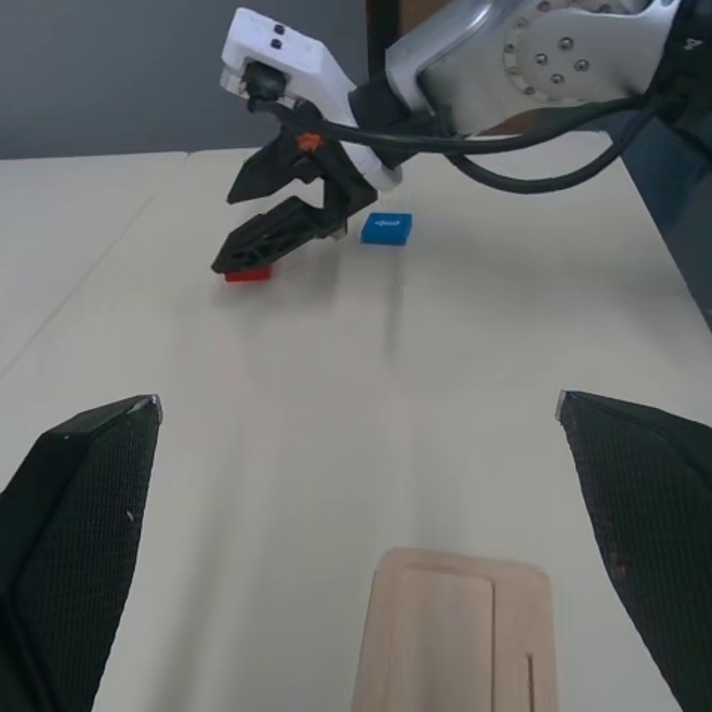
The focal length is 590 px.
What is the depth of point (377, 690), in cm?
19.5
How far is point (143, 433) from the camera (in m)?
0.097
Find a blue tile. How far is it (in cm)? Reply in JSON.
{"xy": [387, 229], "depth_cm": 41.0}
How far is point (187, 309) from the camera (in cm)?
38.9
